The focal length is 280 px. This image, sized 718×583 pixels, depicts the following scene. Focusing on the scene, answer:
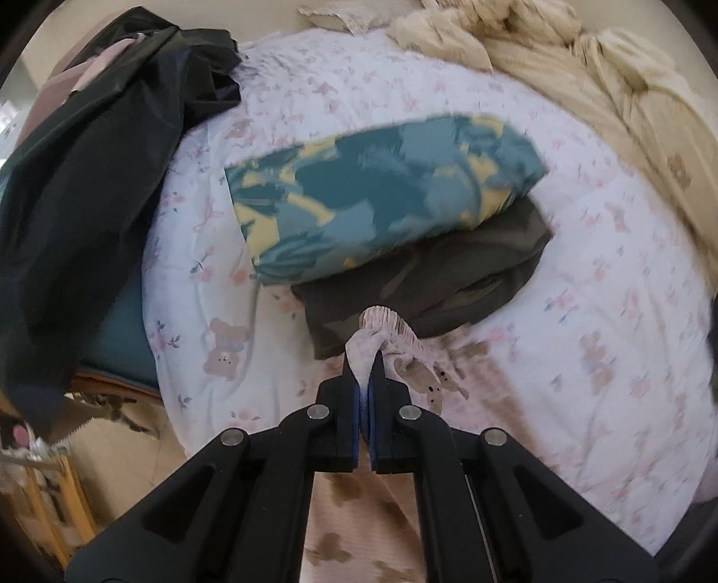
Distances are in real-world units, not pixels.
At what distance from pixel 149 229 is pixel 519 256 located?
17.82 inches

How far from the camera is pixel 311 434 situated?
0.225 ft

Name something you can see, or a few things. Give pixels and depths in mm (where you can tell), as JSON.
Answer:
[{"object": "black garment", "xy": [90, 171]}, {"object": "floral sheet", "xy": [628, 278]}, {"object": "folded teal-and-yellow garment", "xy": [386, 197], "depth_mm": 205}, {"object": "cream blanket", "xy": [584, 76]}]

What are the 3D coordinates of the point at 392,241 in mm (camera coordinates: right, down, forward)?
(24, -35, 203)

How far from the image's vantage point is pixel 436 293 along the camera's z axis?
9.38 inches

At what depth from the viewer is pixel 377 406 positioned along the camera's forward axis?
0.261 feet

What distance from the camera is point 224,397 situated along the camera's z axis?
23.5cm

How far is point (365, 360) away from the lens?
0.106 metres

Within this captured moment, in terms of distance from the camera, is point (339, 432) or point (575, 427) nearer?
point (339, 432)

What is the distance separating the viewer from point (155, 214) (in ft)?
0.989

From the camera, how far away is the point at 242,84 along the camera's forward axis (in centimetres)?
53.7

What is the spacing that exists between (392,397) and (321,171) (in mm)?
187

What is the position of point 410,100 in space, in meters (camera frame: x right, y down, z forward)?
(0.092, -0.352, 0.424)

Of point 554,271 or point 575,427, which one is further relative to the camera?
point 554,271

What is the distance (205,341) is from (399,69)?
2.189 feet

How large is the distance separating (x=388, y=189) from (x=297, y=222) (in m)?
0.075

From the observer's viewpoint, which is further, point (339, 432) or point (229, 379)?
point (229, 379)

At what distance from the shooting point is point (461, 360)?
9.54 inches
